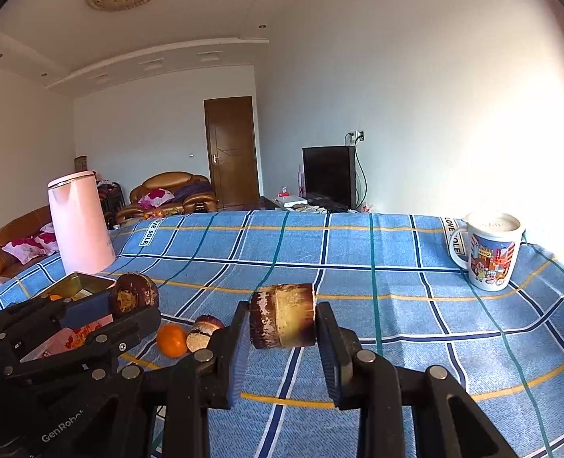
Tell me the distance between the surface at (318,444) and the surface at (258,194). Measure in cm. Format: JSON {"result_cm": 469.7}
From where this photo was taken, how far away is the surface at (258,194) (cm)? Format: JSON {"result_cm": 472.0}
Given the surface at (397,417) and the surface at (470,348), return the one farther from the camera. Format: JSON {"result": "surface at (470,348)"}
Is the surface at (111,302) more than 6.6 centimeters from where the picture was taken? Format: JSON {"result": true}
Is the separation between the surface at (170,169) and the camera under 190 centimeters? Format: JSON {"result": false}
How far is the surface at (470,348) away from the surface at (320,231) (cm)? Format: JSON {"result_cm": 30.4}
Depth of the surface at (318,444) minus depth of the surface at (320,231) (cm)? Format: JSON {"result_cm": -30.5}
